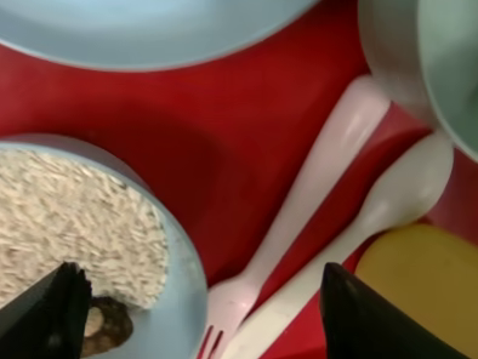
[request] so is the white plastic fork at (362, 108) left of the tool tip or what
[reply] no
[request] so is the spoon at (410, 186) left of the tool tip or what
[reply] no
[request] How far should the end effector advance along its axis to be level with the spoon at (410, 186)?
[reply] roughly 3.5 in
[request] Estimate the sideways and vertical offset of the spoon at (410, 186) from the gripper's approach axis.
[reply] 3.9 in right; 1.1 in down
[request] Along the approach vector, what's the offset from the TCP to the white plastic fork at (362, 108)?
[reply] roughly 3.6 in
